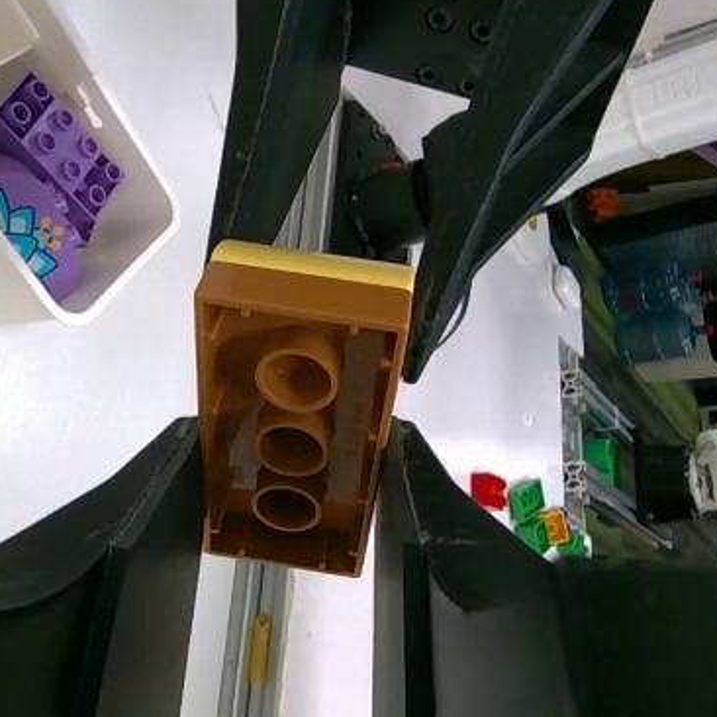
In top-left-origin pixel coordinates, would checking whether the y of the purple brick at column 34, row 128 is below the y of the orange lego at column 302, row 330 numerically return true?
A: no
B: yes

B

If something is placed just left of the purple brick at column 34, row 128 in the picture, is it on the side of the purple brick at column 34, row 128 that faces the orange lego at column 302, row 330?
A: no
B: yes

A

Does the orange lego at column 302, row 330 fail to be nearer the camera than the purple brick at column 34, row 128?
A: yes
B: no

B

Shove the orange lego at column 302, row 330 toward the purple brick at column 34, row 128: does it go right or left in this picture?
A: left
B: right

A

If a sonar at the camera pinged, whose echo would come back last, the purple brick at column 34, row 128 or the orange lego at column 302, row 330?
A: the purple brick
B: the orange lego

A

